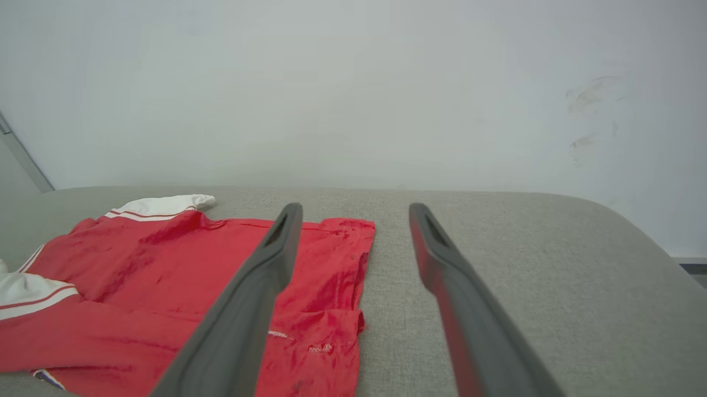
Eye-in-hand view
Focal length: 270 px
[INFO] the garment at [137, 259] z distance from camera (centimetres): 30.3
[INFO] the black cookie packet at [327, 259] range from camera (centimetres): black cookie packet not visible
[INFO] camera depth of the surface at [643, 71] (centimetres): 43.8
